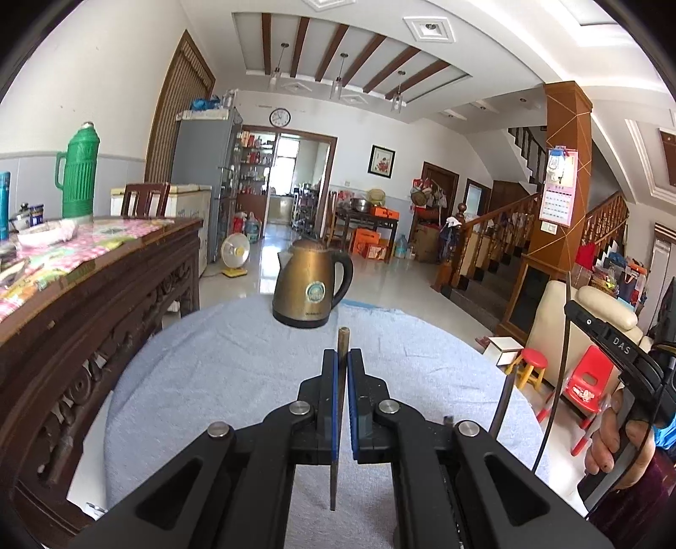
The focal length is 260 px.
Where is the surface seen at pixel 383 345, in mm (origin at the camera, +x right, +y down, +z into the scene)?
(115, 137, 628)

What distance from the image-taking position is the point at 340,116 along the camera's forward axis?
12.429ft

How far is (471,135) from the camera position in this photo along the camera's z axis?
13.374 feet

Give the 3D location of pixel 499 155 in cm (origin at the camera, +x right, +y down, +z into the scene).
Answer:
(326.0, -270.6, 394.6)

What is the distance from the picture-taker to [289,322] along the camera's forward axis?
0.633m

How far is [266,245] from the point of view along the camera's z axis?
3767mm

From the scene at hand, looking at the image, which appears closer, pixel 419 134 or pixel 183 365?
pixel 183 365

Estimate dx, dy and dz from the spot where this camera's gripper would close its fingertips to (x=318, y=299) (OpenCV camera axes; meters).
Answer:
(-0.046, -0.012, 0.495)

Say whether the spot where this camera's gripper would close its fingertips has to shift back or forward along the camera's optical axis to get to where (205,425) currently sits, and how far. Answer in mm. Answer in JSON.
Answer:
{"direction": "forward", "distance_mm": 178}

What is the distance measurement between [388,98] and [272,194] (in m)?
2.629

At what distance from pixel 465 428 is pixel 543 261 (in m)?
2.377

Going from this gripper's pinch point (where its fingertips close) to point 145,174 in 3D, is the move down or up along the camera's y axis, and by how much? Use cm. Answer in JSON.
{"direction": "up", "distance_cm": 106.3}

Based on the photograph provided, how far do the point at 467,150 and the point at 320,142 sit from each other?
3106 millimetres

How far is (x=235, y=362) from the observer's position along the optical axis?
1.517ft

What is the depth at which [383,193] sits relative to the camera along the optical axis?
432.2 centimetres

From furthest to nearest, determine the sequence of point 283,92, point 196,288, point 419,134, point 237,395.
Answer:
point 419,134, point 283,92, point 196,288, point 237,395

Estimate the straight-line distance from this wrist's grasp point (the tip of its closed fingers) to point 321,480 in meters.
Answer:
0.254

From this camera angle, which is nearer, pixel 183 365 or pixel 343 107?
pixel 183 365

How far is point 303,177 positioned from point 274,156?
0.681 meters

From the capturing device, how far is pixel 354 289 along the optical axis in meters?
2.724

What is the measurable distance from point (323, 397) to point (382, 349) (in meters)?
0.547

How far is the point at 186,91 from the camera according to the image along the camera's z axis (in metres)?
1.841

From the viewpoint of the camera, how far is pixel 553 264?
158.4 cm

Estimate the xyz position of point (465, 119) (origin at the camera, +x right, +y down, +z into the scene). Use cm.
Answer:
(229.3, -305.5, 348.9)

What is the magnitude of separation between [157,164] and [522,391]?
3614mm

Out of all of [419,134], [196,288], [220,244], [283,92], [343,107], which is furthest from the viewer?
[419,134]

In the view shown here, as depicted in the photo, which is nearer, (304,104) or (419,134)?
(304,104)
